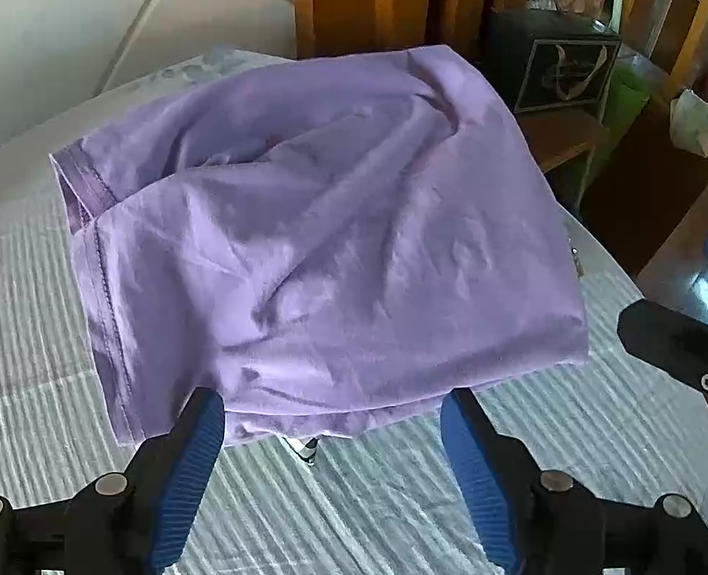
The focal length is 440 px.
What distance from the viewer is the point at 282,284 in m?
0.183

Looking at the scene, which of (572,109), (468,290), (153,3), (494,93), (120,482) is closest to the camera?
(120,482)

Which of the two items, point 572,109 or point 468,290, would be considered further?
point 572,109

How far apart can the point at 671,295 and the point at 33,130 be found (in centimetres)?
170.8

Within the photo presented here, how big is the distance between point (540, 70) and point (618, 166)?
1.983ft

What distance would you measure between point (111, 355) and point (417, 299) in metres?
0.131

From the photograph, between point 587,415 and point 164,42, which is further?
point 164,42

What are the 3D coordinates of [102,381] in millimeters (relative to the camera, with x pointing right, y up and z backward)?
(-100, -38, -154)

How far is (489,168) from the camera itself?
0.222m

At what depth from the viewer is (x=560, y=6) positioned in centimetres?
76.1

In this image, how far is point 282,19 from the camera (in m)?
0.632

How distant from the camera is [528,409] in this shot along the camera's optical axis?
25.0cm

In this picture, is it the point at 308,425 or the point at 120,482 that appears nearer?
the point at 120,482

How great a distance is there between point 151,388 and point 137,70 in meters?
0.594

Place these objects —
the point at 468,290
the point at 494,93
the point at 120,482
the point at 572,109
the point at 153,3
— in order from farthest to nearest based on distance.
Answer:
the point at 572,109, the point at 153,3, the point at 494,93, the point at 468,290, the point at 120,482

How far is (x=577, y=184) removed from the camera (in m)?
1.079

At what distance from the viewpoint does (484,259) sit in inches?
8.10

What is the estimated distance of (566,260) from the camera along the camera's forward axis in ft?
0.714

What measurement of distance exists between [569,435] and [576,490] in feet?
0.655

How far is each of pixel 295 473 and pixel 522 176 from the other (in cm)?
20.5

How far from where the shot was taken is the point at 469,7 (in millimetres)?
644

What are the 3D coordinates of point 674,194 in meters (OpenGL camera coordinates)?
(0.881, 0.248, -0.963)

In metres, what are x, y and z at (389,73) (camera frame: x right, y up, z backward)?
(0.022, 0.125, -0.239)
